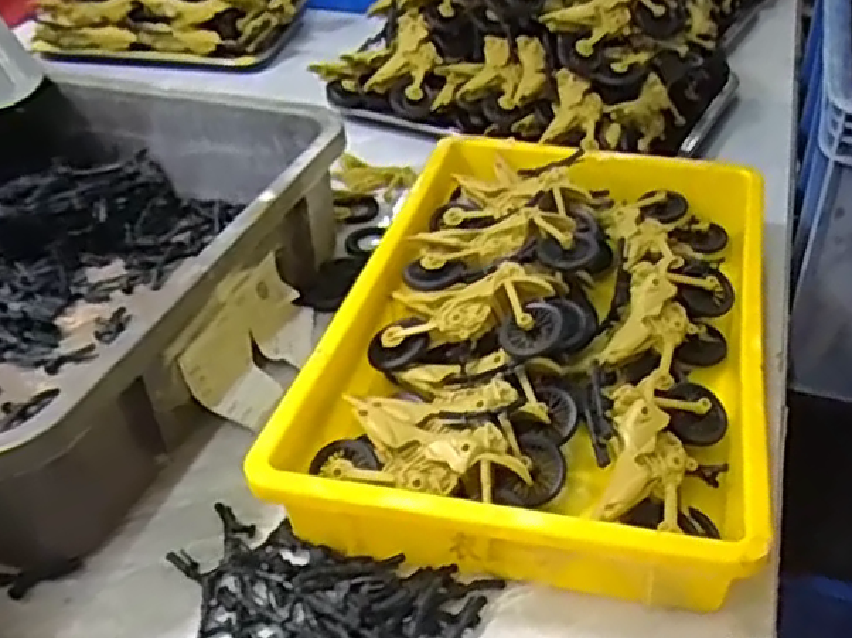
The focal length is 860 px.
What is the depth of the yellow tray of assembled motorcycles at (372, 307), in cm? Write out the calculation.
Endpoints: (243, 465), (770, 465)
Physical size ≈ 32.8 cm
Size in the image = 770 − 243 = 527 px
Depth = focal length × physical size ÷ size in the image = 860 × 32.8 ÷ 527 = 53.5 cm
